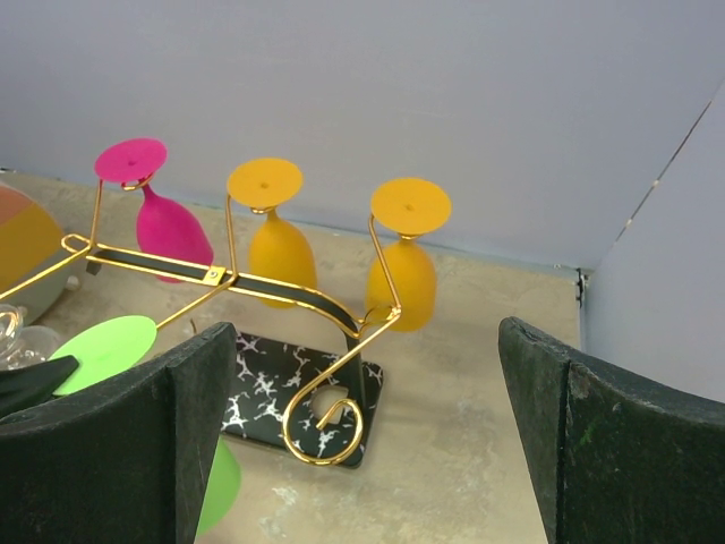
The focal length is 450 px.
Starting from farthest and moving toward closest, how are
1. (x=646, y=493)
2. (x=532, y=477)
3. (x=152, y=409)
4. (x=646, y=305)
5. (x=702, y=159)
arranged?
(x=646, y=305) > (x=702, y=159) > (x=532, y=477) > (x=152, y=409) > (x=646, y=493)

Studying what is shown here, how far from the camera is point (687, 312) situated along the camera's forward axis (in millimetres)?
463

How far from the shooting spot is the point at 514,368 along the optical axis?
0.134 metres

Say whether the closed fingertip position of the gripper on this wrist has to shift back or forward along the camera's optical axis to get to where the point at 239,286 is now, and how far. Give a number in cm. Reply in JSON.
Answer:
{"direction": "forward", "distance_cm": 23.0}

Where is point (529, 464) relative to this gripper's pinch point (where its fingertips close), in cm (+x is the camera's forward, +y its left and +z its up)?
(-2.7, -4.6, -3.6)

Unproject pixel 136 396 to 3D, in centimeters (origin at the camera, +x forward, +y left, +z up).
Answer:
(8.6, 4.5, -2.3)

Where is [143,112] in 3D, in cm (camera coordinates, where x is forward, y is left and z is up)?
(70.5, 36.3, 26.4)

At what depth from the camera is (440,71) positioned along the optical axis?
54.9 centimetres

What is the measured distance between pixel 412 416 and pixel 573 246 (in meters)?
0.383

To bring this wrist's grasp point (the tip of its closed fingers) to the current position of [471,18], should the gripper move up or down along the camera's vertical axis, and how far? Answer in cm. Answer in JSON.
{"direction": "up", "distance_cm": 30.5}

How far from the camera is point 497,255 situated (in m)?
0.758

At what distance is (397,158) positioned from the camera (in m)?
0.664

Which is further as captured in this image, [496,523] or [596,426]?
[496,523]

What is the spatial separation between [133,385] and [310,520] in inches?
20.02

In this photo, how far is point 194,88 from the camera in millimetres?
649

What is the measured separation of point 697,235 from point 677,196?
7.7 centimetres

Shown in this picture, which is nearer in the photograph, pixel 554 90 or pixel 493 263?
pixel 554 90

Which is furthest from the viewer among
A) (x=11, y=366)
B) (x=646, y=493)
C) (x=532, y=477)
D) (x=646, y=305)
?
(x=646, y=305)

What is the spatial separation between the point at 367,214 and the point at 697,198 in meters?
0.466

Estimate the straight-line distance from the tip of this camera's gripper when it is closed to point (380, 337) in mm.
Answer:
520

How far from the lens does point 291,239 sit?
0.502 metres

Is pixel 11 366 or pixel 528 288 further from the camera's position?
pixel 528 288

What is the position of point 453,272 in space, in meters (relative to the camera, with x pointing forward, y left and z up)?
(0.734, -0.138, 0.009)

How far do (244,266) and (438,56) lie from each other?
0.438 meters

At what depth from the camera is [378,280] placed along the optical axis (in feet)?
1.597

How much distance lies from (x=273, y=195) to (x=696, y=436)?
1.362 feet

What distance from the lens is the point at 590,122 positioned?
1.821 ft
